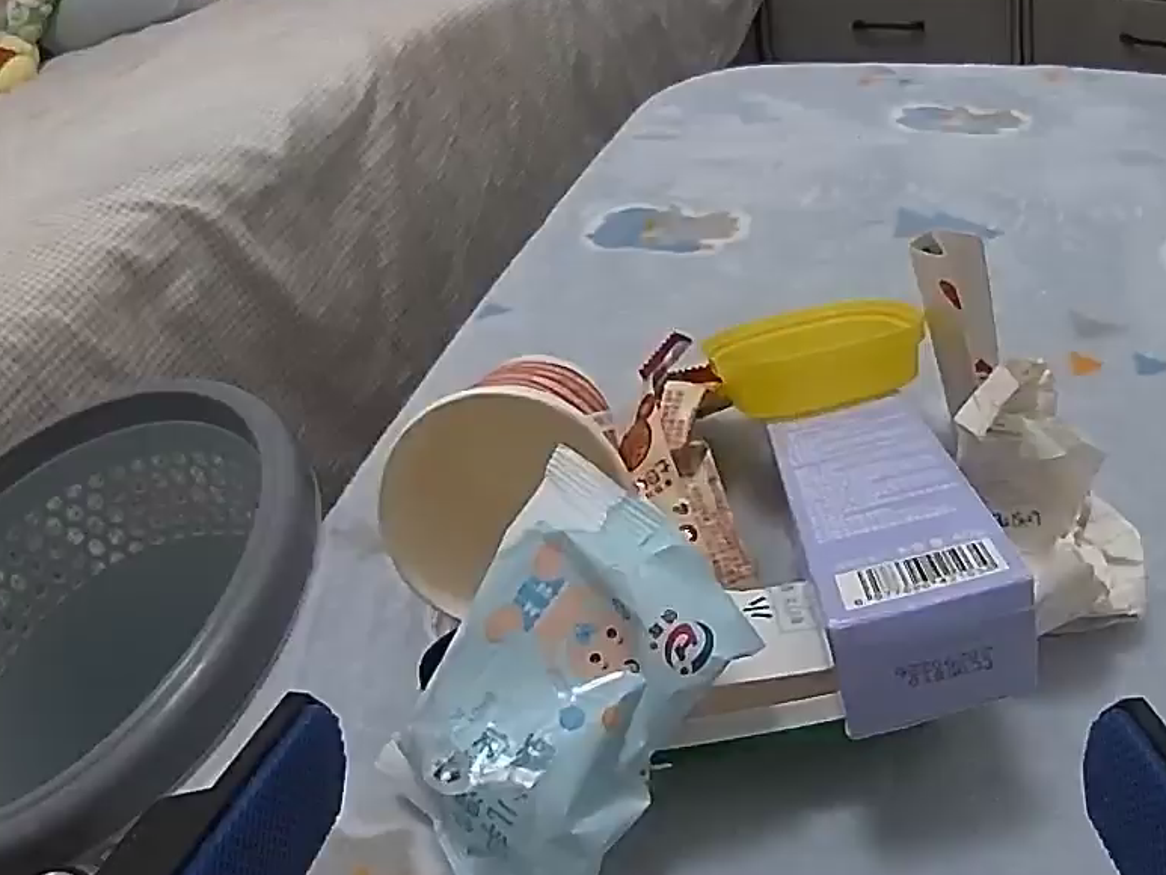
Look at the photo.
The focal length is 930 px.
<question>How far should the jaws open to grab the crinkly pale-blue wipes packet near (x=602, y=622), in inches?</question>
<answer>2</answer>
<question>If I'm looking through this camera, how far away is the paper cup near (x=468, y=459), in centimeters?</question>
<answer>24</answer>
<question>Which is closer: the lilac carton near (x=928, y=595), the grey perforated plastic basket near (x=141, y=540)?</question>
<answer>lilac carton</answer>
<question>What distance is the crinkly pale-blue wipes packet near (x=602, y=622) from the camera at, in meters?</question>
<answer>0.21</answer>
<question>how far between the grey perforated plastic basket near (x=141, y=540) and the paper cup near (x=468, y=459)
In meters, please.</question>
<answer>0.32</answer>
